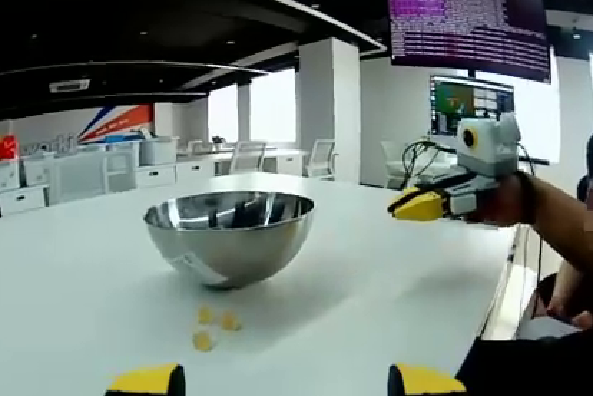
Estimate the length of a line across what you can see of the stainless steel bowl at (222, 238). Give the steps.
Real span ≈ 15.8 cm
Opposite edges: (152, 239), (304, 239)
Span in the image = 304 - 152 = 152 px
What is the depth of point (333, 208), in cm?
72.6
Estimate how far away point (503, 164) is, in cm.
29.2
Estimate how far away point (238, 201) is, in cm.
41.7
